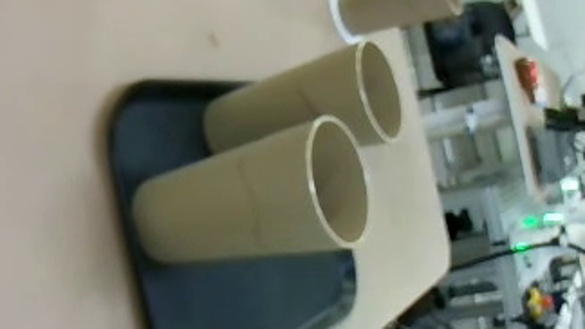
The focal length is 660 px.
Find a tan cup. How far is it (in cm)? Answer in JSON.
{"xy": [286, 192], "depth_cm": 39.2}
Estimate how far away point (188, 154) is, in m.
0.544
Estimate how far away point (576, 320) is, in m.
2.610
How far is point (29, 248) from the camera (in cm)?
38.4
